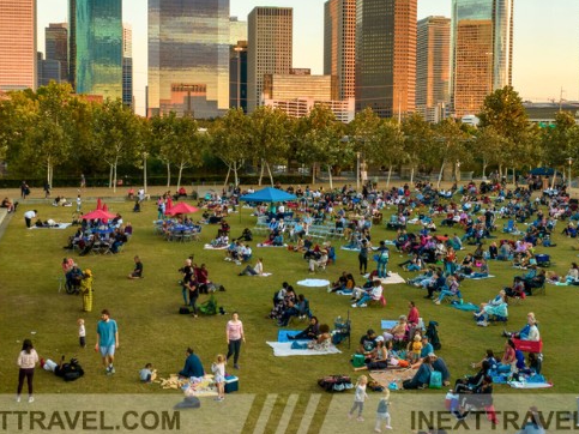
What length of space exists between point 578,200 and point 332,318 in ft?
134

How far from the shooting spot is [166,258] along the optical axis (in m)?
28.6

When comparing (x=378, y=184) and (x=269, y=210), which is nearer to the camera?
(x=269, y=210)

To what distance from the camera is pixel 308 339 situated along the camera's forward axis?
16.9 m

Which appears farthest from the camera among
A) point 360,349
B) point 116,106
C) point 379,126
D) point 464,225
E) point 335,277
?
point 379,126

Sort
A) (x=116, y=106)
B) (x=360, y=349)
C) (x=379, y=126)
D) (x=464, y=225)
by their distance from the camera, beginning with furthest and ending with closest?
(x=379, y=126) → (x=116, y=106) → (x=464, y=225) → (x=360, y=349)

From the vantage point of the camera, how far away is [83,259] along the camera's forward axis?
1115 inches

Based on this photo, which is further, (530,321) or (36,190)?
(36,190)

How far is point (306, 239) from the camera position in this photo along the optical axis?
3191 centimetres

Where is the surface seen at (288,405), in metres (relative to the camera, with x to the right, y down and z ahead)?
(-0.02, 3.57, 13.14)

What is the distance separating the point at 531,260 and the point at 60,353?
18.7 meters

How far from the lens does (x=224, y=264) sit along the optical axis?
2732 cm

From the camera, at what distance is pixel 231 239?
111 ft

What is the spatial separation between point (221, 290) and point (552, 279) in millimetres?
11978

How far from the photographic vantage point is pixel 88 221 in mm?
33131

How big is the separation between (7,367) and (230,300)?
25.2ft

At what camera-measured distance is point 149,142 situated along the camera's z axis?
63.7m

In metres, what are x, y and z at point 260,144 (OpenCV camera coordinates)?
(-2.54, -6.44, 60.64)

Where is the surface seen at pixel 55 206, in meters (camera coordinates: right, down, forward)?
(-16.14, -0.72, 47.51)

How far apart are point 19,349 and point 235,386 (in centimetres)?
574

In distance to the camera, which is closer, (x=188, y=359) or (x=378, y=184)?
(x=188, y=359)

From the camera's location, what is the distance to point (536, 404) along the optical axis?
43.6ft

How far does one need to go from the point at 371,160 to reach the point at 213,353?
5581cm
